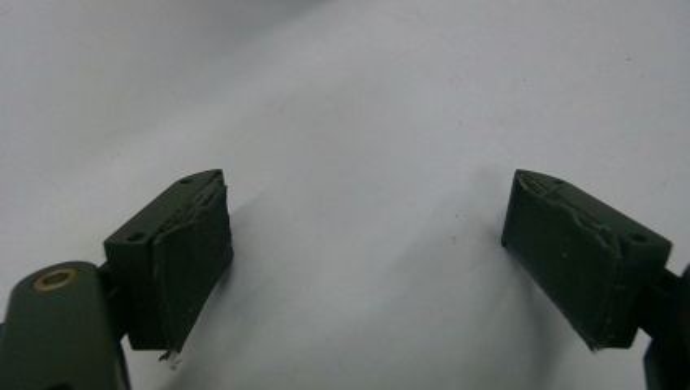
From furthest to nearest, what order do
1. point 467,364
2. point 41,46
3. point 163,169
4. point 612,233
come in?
point 41,46 → point 163,169 → point 467,364 → point 612,233

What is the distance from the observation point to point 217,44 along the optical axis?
13.6cm

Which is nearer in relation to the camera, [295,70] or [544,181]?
[544,181]

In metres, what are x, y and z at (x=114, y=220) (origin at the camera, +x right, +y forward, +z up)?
(-0.069, 0.104, -0.007)

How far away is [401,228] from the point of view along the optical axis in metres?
0.104

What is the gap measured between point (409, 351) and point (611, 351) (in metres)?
0.051

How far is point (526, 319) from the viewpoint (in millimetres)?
94

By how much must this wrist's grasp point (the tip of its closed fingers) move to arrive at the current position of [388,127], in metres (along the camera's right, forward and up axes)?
(0.005, 0.008, 0.025)

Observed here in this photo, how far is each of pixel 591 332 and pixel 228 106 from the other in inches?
4.66

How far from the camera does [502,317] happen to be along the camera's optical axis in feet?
0.308

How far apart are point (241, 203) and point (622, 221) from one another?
0.093 metres

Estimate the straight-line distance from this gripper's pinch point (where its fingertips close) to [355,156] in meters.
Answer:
0.016

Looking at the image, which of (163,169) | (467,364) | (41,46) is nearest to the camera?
(467,364)

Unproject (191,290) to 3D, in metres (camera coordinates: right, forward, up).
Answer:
(-0.031, 0.071, -0.019)

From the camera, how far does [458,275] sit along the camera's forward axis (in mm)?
99

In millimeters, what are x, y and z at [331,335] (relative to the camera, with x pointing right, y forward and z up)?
(-4, 91, -36)

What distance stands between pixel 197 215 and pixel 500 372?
0.269 feet

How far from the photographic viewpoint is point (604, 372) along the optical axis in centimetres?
8.8

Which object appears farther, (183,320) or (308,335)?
(308,335)

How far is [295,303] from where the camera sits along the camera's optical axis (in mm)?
95

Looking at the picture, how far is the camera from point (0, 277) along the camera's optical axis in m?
0.097

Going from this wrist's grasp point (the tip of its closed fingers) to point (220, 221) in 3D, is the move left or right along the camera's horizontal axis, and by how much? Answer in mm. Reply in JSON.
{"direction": "left", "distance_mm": 40}

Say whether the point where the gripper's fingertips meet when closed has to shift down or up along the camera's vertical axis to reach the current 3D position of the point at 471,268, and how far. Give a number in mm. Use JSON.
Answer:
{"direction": "down", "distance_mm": 19}

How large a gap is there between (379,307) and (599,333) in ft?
0.159

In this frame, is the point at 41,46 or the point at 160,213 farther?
the point at 41,46

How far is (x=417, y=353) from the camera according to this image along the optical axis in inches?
3.54

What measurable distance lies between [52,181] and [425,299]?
11.9 centimetres
